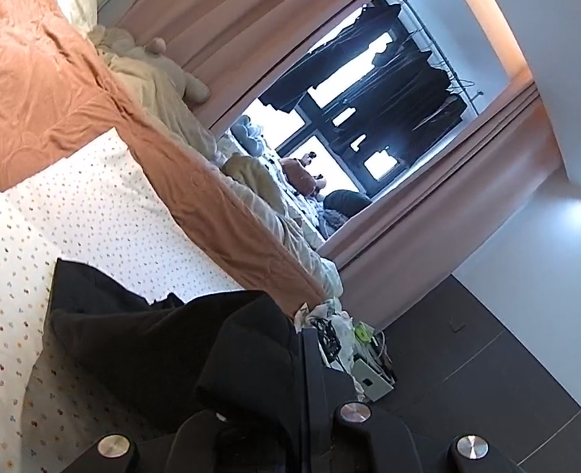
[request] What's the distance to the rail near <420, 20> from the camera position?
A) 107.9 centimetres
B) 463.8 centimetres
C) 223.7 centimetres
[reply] C) 223.7 centimetres
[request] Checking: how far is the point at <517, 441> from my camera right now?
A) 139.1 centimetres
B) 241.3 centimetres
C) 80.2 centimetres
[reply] A) 139.1 centimetres
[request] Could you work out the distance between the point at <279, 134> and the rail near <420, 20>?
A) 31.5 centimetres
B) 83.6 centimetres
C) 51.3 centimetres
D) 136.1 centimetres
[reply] D) 136.1 centimetres
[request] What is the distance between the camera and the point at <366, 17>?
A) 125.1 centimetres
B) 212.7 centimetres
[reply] B) 212.7 centimetres
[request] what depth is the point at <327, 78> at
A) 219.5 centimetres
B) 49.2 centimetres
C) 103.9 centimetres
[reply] A) 219.5 centimetres
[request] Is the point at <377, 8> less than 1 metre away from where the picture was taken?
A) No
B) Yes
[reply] A) No
